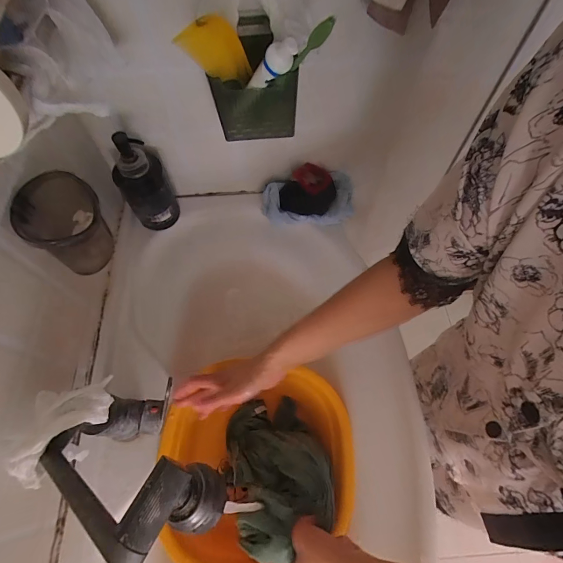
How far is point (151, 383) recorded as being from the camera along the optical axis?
55.2 centimetres

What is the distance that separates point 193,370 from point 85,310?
0.245 m

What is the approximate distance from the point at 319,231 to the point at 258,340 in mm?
257

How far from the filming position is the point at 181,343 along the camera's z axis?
672mm

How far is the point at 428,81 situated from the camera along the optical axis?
585mm

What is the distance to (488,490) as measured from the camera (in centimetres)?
41.5

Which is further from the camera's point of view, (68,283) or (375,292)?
(68,283)

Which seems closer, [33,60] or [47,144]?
[33,60]

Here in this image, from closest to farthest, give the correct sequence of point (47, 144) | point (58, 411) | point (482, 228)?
point (482, 228)
point (58, 411)
point (47, 144)

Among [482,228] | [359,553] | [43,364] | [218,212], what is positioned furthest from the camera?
[218,212]

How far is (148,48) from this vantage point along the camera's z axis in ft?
1.911

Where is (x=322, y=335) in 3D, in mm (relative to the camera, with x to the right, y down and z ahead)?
(52, 68, 429)

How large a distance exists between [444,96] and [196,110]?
446 millimetres

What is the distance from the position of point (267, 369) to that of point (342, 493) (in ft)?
0.732

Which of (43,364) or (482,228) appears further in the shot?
(43,364)

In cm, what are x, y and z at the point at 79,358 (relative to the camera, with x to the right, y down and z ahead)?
(-28.5, 10.8, 48.2)

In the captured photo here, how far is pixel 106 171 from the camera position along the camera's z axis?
60.1 cm

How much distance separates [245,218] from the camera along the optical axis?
0.664 meters

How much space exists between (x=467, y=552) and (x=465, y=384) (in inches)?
42.16

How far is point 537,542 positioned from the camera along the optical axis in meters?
0.355

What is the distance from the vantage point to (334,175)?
64.9 cm

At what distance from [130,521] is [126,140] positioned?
0.481 meters

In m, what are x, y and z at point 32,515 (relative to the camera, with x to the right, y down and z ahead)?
(-0.273, 0.256, 0.374)
